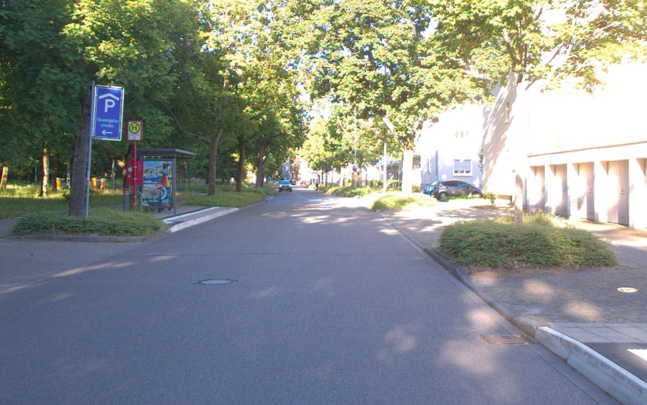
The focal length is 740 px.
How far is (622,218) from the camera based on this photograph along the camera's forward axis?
2235 cm

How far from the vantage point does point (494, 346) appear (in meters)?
7.67

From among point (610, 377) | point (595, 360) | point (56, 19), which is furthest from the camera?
point (56, 19)

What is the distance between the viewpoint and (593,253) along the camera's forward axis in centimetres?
1269

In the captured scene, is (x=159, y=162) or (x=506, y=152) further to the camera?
(x=506, y=152)

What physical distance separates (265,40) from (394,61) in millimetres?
14424

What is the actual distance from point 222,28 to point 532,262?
30.2m

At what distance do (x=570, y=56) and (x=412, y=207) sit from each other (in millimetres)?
22337

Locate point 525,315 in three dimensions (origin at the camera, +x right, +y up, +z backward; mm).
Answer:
(2513, -1336, -9118)

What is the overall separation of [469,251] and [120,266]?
21.9ft

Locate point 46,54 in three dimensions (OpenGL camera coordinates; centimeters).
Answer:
(-739, 378, -2011)

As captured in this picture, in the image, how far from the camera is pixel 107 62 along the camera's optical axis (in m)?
19.1

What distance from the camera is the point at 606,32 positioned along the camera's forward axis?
15.1 m

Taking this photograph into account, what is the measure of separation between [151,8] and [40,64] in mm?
3784

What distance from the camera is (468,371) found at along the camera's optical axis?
21.7 ft

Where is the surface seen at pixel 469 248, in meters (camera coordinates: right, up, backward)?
(2.63, -0.79, -13.26)

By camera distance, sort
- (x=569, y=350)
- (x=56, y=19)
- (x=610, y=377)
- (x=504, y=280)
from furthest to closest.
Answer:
(x=56, y=19), (x=504, y=280), (x=569, y=350), (x=610, y=377)

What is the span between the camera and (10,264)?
1439 cm

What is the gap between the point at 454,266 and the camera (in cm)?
1322

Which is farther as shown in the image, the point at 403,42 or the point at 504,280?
the point at 403,42

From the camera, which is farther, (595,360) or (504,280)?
(504,280)

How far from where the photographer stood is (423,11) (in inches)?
594

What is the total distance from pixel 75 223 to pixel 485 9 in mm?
11426
